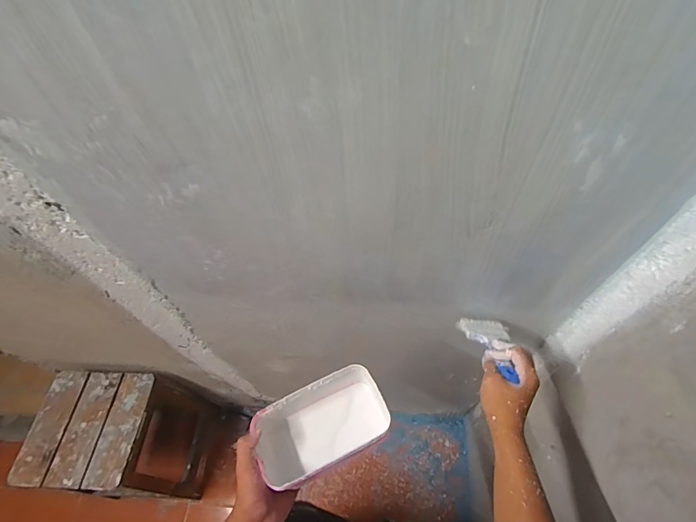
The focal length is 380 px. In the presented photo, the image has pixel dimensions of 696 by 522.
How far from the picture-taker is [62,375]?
1.140m

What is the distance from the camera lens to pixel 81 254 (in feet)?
2.067

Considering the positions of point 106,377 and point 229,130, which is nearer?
point 229,130

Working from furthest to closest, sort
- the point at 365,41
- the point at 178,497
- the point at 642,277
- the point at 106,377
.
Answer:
the point at 178,497 > the point at 106,377 > the point at 642,277 > the point at 365,41

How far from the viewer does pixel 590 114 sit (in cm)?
34.4

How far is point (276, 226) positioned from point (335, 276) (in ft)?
0.530

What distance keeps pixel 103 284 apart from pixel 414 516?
1.251m

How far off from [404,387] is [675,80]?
3.638 feet

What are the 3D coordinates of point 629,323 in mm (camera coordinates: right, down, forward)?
(399, 88, 529)

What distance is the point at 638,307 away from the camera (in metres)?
0.511

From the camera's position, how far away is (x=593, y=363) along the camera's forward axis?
61.7 centimetres

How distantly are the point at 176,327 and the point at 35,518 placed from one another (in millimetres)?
1132

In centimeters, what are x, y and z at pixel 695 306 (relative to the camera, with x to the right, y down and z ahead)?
(39.1, 5.1, 41.7)

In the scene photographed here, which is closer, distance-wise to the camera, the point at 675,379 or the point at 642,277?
the point at 675,379

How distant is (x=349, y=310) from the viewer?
0.747m

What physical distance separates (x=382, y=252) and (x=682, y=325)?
0.376 metres

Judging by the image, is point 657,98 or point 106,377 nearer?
point 657,98

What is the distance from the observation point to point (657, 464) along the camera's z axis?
0.470m

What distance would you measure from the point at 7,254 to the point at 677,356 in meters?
0.984

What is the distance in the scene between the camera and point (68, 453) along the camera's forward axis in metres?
1.020

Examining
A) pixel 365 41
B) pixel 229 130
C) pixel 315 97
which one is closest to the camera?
pixel 365 41

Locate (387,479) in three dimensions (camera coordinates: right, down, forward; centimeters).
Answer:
(14.6, 79.9, 139.4)

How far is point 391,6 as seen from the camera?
0.932ft
